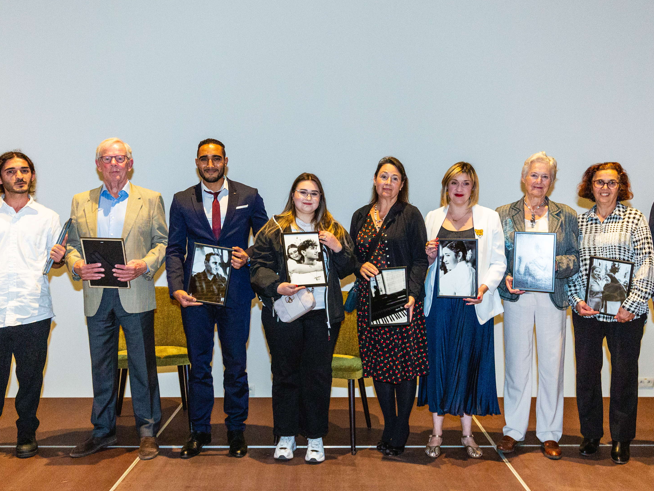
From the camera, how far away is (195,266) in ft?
11.8

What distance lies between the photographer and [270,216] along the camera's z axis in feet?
17.0

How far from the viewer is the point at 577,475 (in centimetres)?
335

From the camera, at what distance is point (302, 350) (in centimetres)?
355

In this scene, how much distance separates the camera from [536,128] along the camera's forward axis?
5.02 meters

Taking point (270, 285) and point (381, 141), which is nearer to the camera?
point (270, 285)

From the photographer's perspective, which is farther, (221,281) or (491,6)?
(491,6)

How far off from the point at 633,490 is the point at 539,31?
367 cm

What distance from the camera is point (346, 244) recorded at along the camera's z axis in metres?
3.51

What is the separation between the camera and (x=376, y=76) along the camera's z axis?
4988 millimetres

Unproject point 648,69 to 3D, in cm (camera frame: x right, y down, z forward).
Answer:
(280, -153, 497)

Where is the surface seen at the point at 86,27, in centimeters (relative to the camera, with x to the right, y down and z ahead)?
(-205, -186, 505)

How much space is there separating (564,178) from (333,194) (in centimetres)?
202

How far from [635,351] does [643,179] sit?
2.13 m

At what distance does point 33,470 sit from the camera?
355cm

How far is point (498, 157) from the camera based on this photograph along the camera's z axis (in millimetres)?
5041

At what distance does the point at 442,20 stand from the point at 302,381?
3288 mm

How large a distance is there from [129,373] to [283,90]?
2.60m

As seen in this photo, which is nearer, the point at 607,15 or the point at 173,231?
the point at 173,231

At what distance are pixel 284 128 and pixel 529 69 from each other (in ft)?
7.17

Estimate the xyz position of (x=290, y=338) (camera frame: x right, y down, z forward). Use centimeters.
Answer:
(-22, 55, 350)
